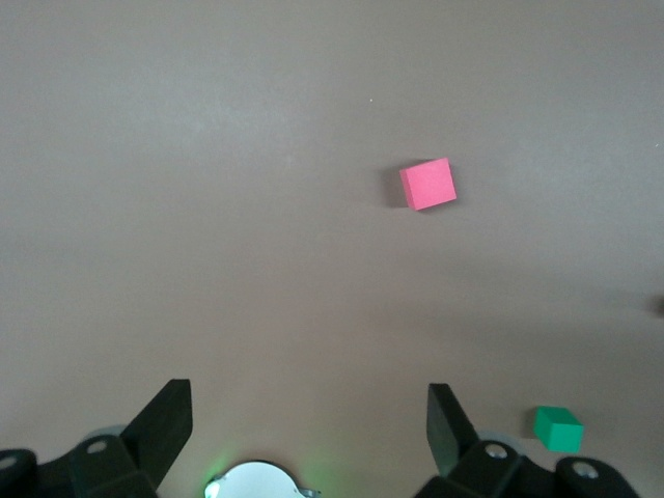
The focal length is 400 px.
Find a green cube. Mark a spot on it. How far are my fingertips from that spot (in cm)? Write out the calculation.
Where the fingertips would meet: at (310, 405), depth ≈ 16.4 cm
Green cube: at (558, 430), depth ≈ 63.5 cm
Forward = object depth - fingertip depth = 63.5 - 16.4 = 47.1 cm
Right of the fingertips ≈ 36.6 cm
Down from the fingertips ≈ 21.9 cm
Straight-line distance = √(forward² + right² + down²) = √(47.1² + 36.6² + 21.9²) = 63.5 cm
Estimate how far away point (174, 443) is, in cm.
13.6
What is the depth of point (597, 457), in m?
0.695
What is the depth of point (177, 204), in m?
0.629
